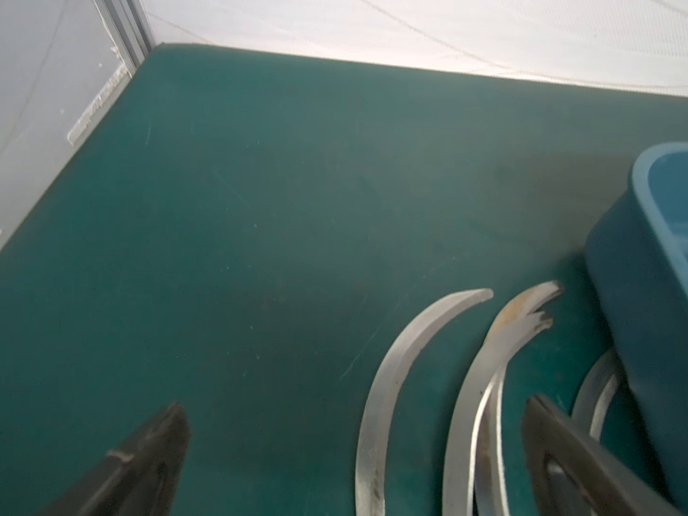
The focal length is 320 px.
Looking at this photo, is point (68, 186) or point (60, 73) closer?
point (68, 186)

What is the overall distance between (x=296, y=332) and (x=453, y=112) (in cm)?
25.4

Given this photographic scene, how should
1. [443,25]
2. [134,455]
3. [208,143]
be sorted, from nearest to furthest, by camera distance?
[134,455]
[208,143]
[443,25]

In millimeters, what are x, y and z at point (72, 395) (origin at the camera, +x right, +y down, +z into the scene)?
(-149, 70, 178)

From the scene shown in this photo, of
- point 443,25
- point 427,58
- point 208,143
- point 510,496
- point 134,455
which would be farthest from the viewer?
point 427,58

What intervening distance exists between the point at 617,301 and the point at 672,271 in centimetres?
4.4

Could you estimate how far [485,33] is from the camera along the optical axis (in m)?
0.333

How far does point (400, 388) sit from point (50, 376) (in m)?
0.197

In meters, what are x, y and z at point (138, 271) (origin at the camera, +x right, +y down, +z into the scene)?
(-0.138, 0.008, 0.216)

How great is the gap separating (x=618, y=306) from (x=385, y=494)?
161 millimetres

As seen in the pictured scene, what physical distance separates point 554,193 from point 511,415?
17.6 cm

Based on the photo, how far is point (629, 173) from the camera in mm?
174

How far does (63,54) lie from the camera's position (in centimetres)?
30.0

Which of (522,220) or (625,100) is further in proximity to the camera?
(625,100)

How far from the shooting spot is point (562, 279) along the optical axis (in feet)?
0.731

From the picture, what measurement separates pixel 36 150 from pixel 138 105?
94 millimetres

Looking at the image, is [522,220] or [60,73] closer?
[522,220]

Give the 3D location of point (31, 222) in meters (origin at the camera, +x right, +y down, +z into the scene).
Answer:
(-0.231, -0.025, 0.235)

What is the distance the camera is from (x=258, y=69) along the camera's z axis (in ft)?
1.129

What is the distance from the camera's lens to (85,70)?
325mm

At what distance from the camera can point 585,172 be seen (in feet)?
0.910

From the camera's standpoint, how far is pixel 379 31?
345 mm

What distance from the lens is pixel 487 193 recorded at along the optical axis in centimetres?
26.1
